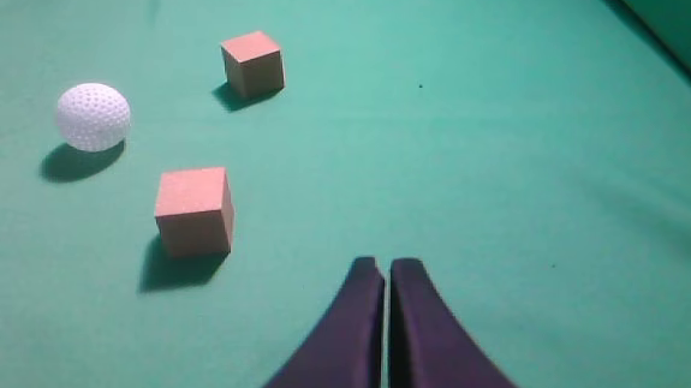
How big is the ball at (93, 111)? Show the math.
Physical span ~ 3.9 cm
Edge pixels: (93, 83), (93, 151)
Apparent span = 151 - 83 = 68 px
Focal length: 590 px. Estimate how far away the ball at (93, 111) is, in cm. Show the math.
Distance from the camera = focal length * physical span / apparent span = 590 * 3.9 / 68 = 33.8 cm
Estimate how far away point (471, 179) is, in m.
0.330
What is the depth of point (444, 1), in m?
0.514
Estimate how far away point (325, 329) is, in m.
0.085
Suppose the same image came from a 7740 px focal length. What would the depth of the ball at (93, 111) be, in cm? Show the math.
Distance from the camera = focal length * physical span / apparent span = 7740 * 3.9 / 68 = 443.9 cm
